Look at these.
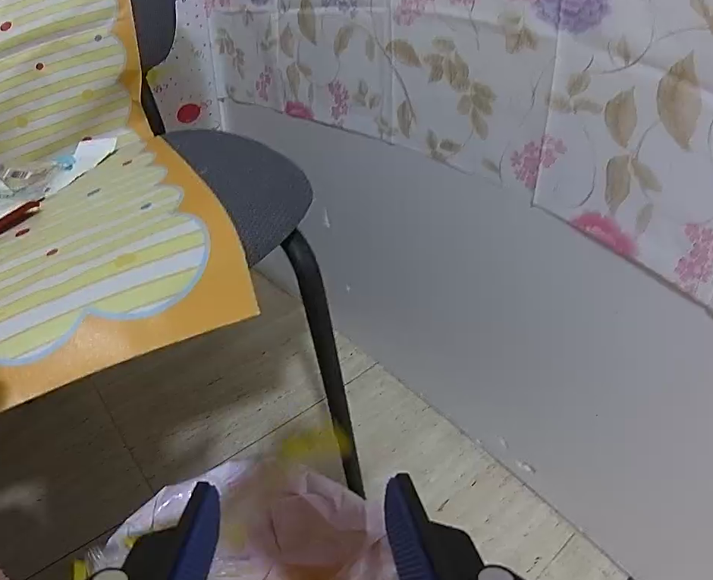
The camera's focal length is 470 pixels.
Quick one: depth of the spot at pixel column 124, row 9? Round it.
45 cm
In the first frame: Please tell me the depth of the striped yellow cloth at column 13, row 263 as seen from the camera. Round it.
28 cm
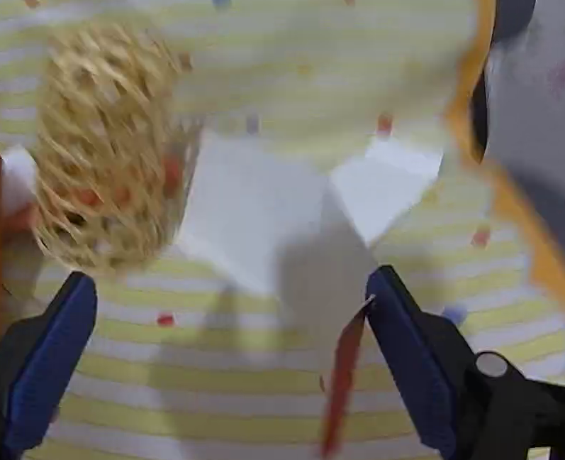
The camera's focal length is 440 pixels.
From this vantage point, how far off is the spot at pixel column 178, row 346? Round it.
22 cm
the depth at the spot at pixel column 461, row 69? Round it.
34 cm
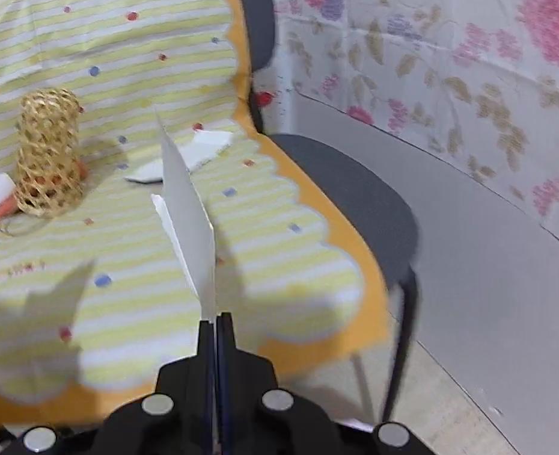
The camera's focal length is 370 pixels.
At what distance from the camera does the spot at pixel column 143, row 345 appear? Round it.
25 cm
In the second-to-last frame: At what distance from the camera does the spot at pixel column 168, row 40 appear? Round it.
31 cm
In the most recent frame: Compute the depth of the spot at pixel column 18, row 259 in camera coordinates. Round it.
30 cm
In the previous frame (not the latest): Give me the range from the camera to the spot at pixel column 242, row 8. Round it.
30 cm
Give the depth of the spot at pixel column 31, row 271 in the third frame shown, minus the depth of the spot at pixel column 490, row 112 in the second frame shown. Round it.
-8 cm
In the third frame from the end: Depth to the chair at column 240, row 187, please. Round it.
34 cm
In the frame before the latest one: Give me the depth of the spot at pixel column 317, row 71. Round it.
34 cm
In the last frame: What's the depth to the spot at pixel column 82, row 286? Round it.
28 cm
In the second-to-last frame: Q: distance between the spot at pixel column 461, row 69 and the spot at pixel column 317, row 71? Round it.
13 cm
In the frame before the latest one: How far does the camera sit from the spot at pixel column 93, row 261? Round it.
24 cm
